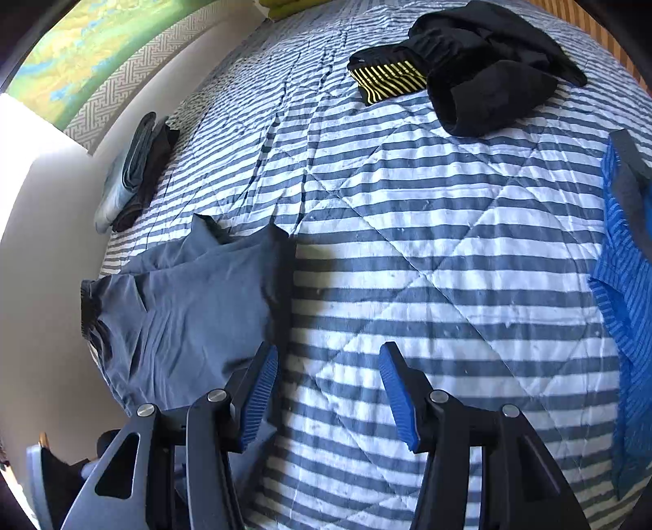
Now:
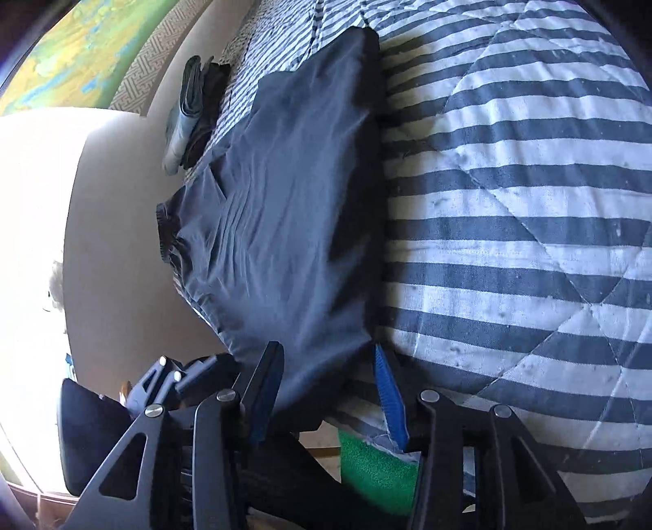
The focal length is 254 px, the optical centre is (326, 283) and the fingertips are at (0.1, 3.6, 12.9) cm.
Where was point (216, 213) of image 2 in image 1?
[137, 319]
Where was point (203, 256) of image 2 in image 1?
[124, 352]
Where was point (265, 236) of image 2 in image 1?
[183, 378]
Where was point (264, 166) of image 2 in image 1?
[183, 313]
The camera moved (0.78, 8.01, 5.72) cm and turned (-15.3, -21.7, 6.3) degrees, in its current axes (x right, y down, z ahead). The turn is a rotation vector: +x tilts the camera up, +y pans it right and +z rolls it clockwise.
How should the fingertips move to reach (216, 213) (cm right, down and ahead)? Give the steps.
Same point in image 1: (137, 319)
Lens distortion: too large to triangulate
Depth by eye ≈ 29.8 cm
Right of the camera ≈ -14.4 cm
Down from the camera ≈ -9.1 cm
Offset = (right, down, depth) - fingertips = (-14.4, -9.1, 29.8) - (0.1, 3.6, 12.9) = (-14.5, -12.7, 16.9) cm
If I closed now, would that point be between the fingertips? no
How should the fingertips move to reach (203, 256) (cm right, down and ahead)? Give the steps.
Same point in image 1: (124, 352)
Lens distortion: too large to triangulate
Depth by eye ≈ 31.2 cm
Right of the camera ≈ -16.6 cm
Down from the camera ≈ -3.7 cm
Offset = (right, down, depth) - fingertips = (-16.6, -3.7, 31.2) - (0.1, 3.6, 12.9) = (-16.7, -7.3, 18.3) cm
If I closed now, would that point be between the fingertips? no
